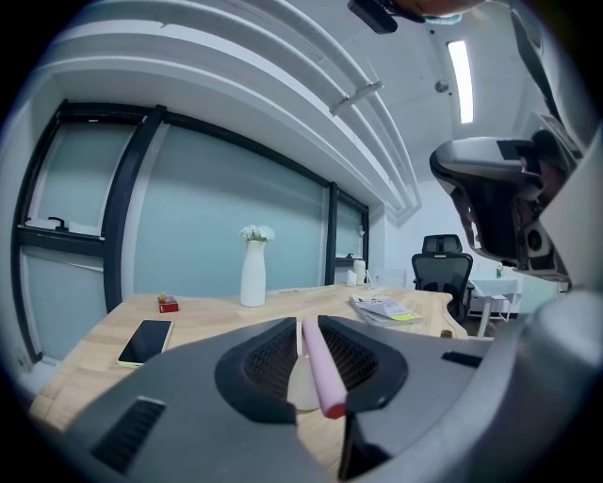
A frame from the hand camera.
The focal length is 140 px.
In the real scene, point (x=332, y=225) and point (x=319, y=111) are separated by 997mm, point to point.
Point (x=303, y=218) lies at roughly 1281mm from the camera.
The vector from point (x=303, y=218) to point (x=390, y=280) has a length of 1111mm.
